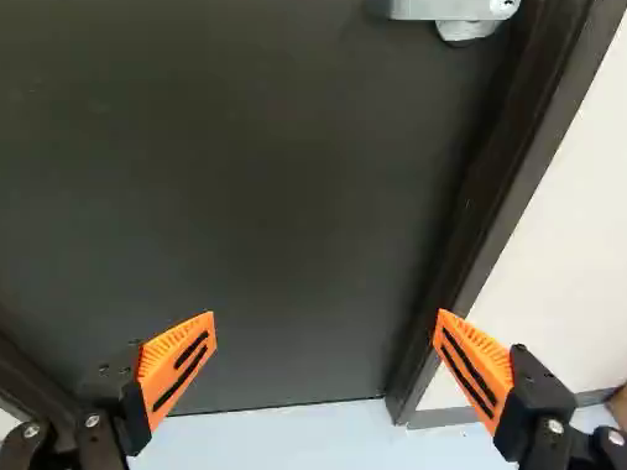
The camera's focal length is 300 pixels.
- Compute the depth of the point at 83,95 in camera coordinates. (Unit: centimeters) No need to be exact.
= 36
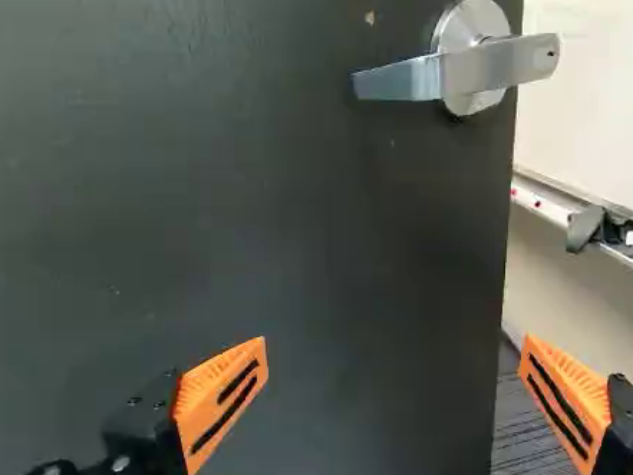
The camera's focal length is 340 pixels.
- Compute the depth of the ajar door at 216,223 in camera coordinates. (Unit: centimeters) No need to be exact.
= 22
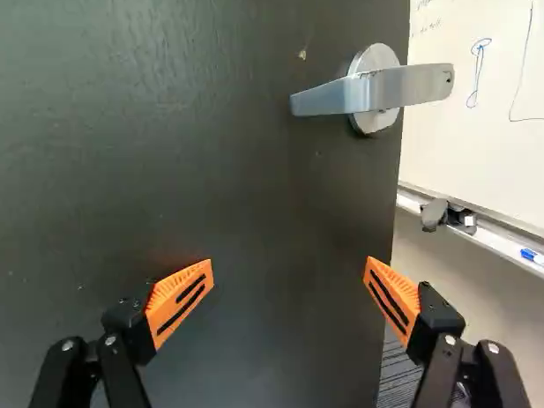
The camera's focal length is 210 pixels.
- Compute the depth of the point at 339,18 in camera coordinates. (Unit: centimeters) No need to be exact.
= 19
